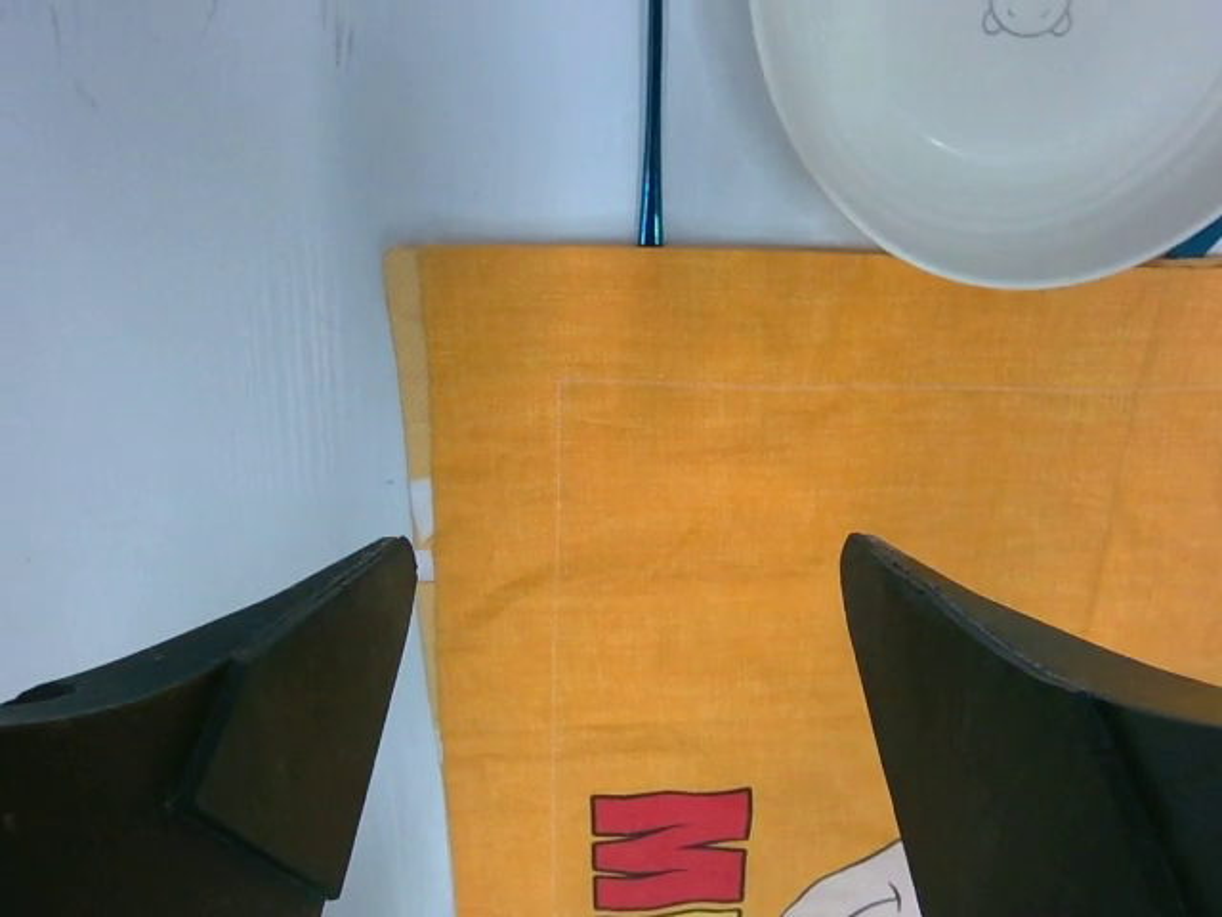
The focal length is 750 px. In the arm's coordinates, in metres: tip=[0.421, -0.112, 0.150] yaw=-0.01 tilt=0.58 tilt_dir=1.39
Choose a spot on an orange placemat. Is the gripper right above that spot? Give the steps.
Orange placemat: at (669, 430)
Spot straight below the gripper: (589, 406)
Error right in the image ≈ 0.030 m
Error up in the image ≈ -0.010 m
Image right, in the arm's axes = (cos(yaw), sin(yaw)) = (cos(-0.01), sin(-0.01)) = (1.000, -0.010)
Image up, in the arm's axes = (-sin(yaw), cos(yaw)) = (0.010, 1.000)
Move = error right × image right + error up × image up = 0.030 × (1.000, -0.010) + (-0.010) × (0.010, 1.000) = (0.030, -0.010) m
Target = tip + move = (0.421, -0.112) + (0.030, -0.010) = (0.451, -0.122) m
Distance to move = √(0.030² + (-0.010)²) = 0.032 m
Lined up (within 0.02 m)? 0.032 ≥ 0.02, so no
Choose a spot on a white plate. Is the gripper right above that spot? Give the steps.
White plate: at (1024, 144)
Spot straight below the gripper: (589, 406)
Error right in the image ≈ 0.150 m
Error up in the image ≈ 0.090 m
Image right, in the arm's axes = (cos(yaw), sin(yaw)) = (cos(-0.01), sin(-0.01)) = (1.000, -0.010)
Image up, in the arm's axes = (-sin(yaw), cos(yaw)) = (0.010, 1.000)
Move = error right × image right + error up × image up = 0.150 × (1.000, -0.010) + 0.090 × (0.010, 1.000) = (0.151, 0.088) m
Target = tip + move = (0.421, -0.112) + (0.151, 0.088) = (0.572, -0.024) m
Distance to move = √(0.151² + 0.088²) = 0.175 m
Lined up (within 0.02 m)? 0.175 ≥ 0.02, so no
